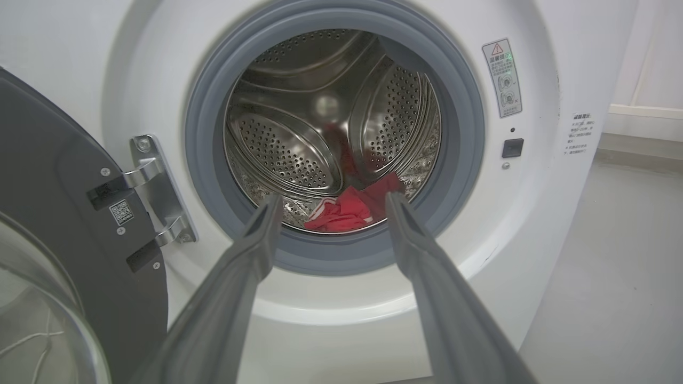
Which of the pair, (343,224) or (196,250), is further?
(343,224)

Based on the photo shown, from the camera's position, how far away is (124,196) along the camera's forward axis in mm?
248

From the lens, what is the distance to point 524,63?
0.860 feet

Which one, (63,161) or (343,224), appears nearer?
(63,161)

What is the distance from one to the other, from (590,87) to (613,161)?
1.439 m

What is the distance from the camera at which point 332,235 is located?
0.448m

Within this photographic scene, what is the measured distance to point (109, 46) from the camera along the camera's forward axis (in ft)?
0.732

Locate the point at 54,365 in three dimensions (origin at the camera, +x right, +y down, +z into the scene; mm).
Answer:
(-234, 149, 198)

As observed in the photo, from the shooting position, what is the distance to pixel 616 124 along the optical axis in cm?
133.0

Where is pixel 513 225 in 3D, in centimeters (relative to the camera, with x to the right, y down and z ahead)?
(23.0, 5.3, 34.1)

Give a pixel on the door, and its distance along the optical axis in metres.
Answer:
[59, 175], 0.200 metres

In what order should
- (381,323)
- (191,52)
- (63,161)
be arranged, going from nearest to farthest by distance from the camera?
(63,161)
(191,52)
(381,323)

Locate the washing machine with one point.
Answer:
[480,255]

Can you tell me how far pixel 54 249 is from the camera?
0.646ft

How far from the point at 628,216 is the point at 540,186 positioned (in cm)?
95.6

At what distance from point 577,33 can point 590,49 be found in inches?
0.96

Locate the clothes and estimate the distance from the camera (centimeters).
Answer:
(344, 212), 51.3 centimeters

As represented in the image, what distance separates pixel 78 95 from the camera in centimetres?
23.8

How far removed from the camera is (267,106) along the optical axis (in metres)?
0.638

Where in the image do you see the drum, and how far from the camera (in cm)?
(288, 154), 71.3 cm

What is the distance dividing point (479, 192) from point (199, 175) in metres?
0.343
